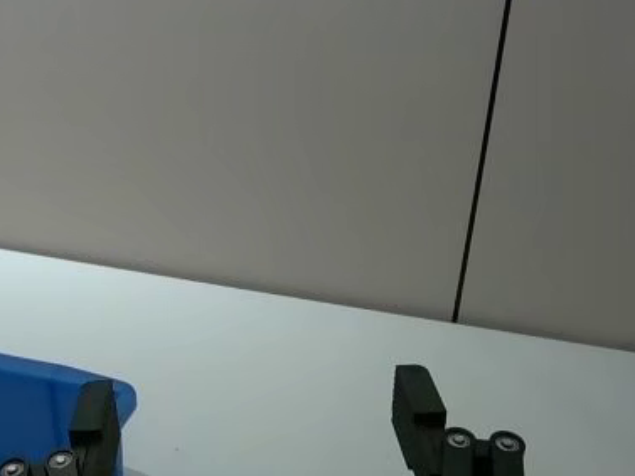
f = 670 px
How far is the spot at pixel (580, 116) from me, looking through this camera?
52.0 cm.
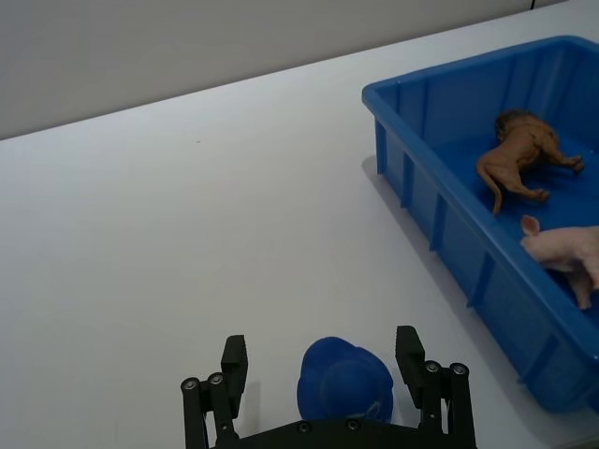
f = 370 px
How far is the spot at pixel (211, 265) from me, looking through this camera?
25.6 cm.
